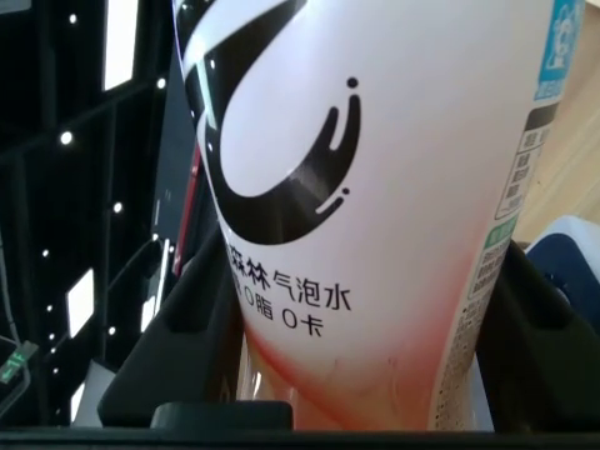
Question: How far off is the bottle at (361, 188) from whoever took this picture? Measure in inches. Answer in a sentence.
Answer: Measured from the camera, the bottle at (361, 188) is 2.3 in away.

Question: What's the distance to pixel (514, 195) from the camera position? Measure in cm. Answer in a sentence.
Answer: Pixel (514, 195) sits 6.3 cm from the camera.

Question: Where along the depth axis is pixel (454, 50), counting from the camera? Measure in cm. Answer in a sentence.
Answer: From where the picture was taken, pixel (454, 50) is about 4.8 cm away.

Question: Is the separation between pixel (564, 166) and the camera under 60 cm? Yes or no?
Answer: yes

